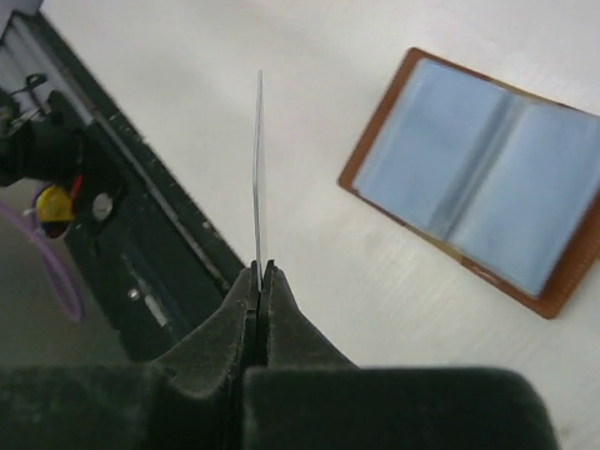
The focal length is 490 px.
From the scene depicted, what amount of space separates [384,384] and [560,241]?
0.250 meters

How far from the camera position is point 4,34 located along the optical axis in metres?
0.673

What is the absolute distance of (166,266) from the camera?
0.444m

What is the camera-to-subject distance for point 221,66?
424mm

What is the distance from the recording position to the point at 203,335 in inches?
3.64

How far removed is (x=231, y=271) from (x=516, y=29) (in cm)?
26.5

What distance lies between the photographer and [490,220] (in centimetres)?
27.8

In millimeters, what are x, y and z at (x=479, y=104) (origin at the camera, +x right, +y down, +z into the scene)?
(105, -71, 289)

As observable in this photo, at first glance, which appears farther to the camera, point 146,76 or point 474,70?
point 146,76

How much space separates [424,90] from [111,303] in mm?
356

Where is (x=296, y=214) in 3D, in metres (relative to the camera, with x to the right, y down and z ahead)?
(-0.003, -0.008, 0.367)

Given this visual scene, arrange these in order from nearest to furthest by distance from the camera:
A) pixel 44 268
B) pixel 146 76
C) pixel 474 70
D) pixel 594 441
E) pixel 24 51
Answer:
pixel 594 441, pixel 474 70, pixel 146 76, pixel 44 268, pixel 24 51

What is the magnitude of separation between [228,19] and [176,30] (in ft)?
0.222

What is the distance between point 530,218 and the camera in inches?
10.36

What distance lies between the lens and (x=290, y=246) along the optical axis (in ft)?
1.208

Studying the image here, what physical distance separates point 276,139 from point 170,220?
13.6cm

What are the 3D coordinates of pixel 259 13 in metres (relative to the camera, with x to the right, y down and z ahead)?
(-0.034, -0.177, 0.404)

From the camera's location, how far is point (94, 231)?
0.506 metres

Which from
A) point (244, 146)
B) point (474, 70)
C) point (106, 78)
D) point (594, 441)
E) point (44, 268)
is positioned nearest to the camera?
point (594, 441)

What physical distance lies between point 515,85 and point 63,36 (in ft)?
1.744

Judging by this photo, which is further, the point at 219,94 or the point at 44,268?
the point at 44,268

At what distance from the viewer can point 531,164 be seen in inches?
10.51

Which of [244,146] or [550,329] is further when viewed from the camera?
[244,146]
